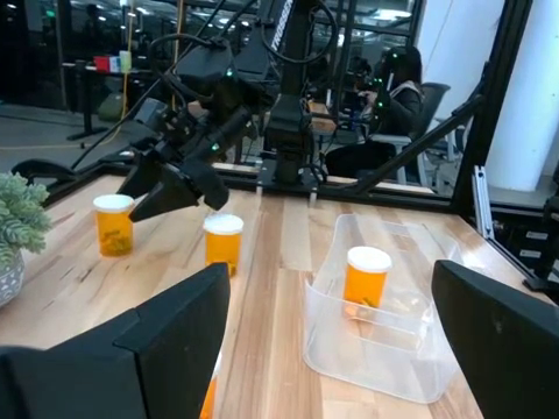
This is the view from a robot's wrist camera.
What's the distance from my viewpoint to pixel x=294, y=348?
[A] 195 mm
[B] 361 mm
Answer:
B
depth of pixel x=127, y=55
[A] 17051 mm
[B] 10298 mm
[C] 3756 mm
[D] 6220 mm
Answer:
C
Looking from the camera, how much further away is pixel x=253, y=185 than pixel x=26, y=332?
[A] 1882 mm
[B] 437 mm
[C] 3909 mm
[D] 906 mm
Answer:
B
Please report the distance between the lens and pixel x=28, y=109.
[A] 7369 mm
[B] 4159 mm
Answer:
B
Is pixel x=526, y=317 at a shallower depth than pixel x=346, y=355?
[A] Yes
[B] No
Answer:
A
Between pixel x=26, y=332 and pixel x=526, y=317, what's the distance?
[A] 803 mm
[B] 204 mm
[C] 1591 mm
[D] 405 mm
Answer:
D
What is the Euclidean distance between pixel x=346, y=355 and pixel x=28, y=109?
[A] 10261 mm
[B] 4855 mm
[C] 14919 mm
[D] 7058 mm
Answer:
B
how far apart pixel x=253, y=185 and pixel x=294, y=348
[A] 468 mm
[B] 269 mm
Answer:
A
